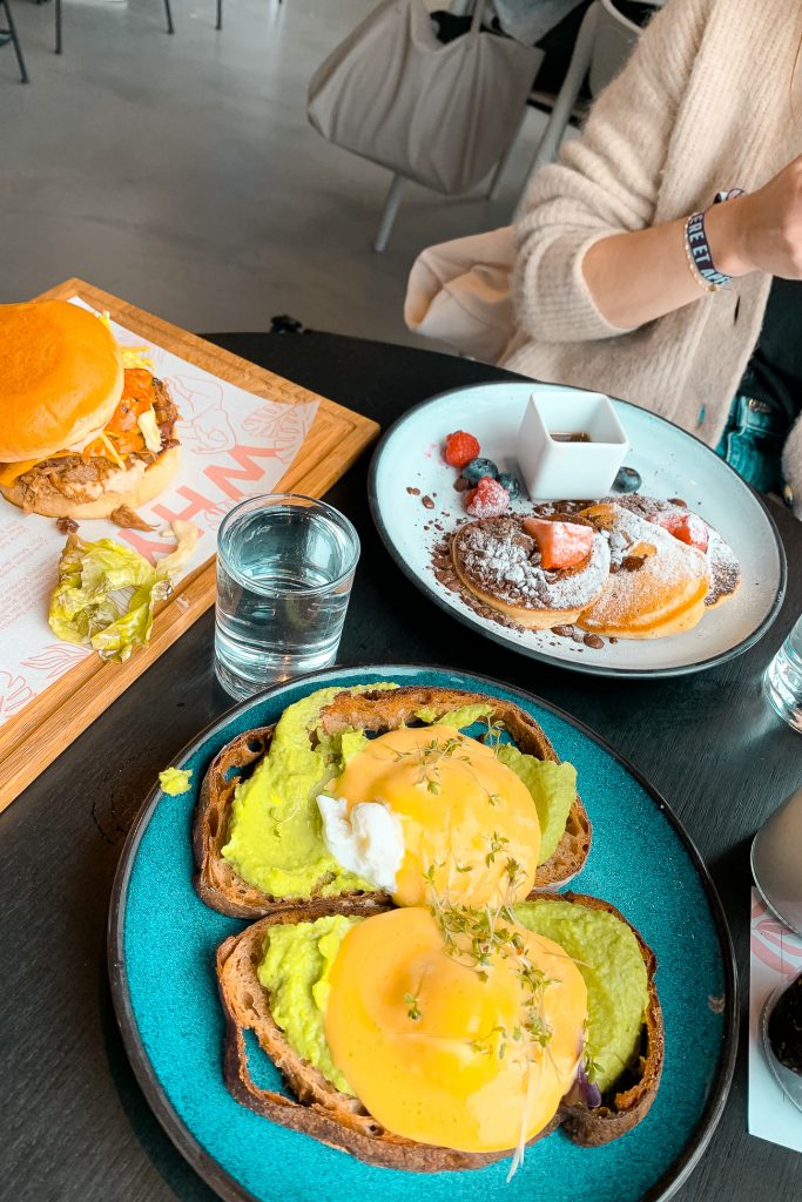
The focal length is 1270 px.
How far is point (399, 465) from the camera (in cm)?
72.9
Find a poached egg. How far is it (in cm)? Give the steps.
Location: (455, 1028)
Endpoints: (330, 978), (574, 1075)
Span in the image = √((574 − 330)² + (1075 − 978)²) = 263 px
Actual span ≈ 8.9 cm
Depth = focal length × actual span / span in the image = 1270 × 8.9 / 263 = 43.0 cm
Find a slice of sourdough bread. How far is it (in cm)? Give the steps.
Location: (350, 1112)
Endpoints: (228, 1044), (653, 1098)
Span in the image = √((653 − 228)² + (1098 − 1044)²) = 428 px
Actual span ≈ 14.9 cm
Depth = focal length × actual span / span in the image = 1270 × 14.9 / 428 = 44.2 cm
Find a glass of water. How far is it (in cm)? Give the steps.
Location: (282, 591)
Endpoints: (248, 696), (305, 497)
Span in the image = √((305 − 248)² + (696 − 497)²) = 207 px
Actual span ≈ 9.7 cm
Depth = focal length × actual span / span in the image = 1270 × 9.7 / 207 = 59.5 cm
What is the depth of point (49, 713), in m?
0.565
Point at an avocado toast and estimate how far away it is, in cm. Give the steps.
Location: (346, 1113)
Endpoints: (228, 1031), (660, 1027)
Span in the image = √((660 − 228)² + (1031 − 1027)²) = 432 px
Actual span ≈ 15.6 cm
Depth = focal length × actual span / span in the image = 1270 × 15.6 / 432 = 45.9 cm
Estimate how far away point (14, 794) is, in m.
0.530
